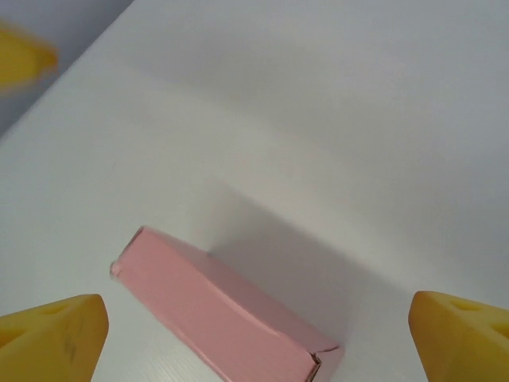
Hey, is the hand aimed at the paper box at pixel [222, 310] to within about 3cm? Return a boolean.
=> false
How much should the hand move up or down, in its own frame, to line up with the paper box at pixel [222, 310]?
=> The gripper should go 2.7in down.
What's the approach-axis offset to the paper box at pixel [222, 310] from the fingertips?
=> Estimated 2.5in.
